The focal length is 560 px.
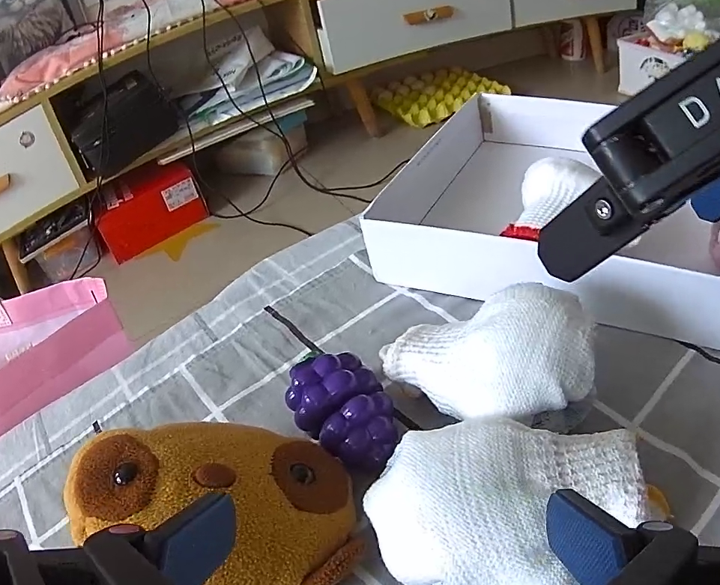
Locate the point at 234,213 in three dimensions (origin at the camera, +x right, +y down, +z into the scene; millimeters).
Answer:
(-226, -145, 994)

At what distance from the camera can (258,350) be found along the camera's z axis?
11.56 inches

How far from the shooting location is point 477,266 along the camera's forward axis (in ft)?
0.906

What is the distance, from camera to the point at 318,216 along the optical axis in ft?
3.041

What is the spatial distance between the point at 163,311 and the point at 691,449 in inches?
30.42

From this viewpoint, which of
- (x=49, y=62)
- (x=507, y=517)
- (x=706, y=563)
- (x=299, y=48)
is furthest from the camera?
(x=299, y=48)

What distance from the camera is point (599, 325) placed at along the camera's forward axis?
25.9cm

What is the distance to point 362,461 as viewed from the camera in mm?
214

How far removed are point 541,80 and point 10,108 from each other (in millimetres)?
1147

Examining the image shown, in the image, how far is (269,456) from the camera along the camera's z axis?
18.9 cm

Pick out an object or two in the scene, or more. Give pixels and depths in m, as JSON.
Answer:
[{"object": "brown plush animal", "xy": [283, 543], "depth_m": 0.164}]

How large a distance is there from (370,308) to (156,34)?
752mm

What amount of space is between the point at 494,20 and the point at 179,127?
0.647 metres

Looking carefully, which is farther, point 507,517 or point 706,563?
point 507,517

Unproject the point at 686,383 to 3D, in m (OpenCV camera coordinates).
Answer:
(0.148, 0.037, 0.221)

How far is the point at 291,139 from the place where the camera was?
1055 mm

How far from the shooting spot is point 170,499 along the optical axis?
160mm

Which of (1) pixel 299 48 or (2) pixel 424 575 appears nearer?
(2) pixel 424 575
